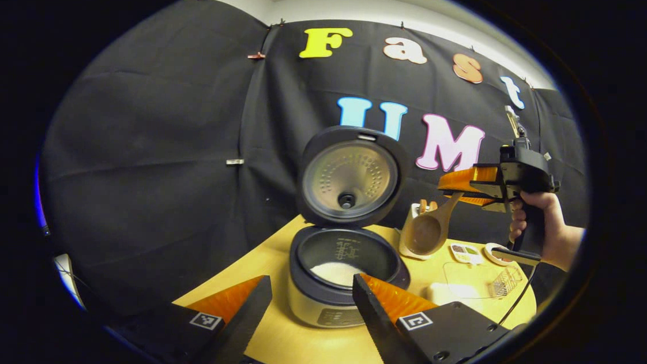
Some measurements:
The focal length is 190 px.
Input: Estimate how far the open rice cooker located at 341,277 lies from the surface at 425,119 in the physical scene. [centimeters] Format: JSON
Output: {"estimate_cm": 85.6}
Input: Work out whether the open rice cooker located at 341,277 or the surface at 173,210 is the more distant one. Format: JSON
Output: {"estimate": "surface at 173,210"}
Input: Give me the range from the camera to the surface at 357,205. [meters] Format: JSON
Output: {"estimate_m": 0.430}
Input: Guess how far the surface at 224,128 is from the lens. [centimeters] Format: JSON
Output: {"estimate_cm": 79.5}
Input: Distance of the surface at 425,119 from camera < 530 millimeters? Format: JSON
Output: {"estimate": false}
